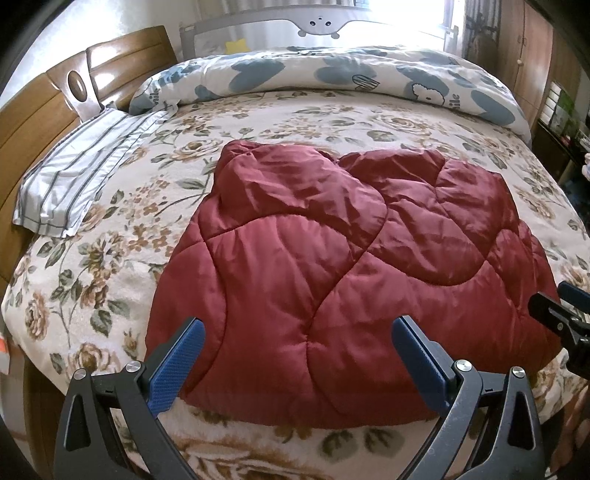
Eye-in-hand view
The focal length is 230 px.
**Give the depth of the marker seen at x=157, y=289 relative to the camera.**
no marker in view

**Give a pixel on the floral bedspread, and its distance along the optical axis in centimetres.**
x=110, y=281, 28.4 cm

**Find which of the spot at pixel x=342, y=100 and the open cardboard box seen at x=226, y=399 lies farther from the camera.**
not in view

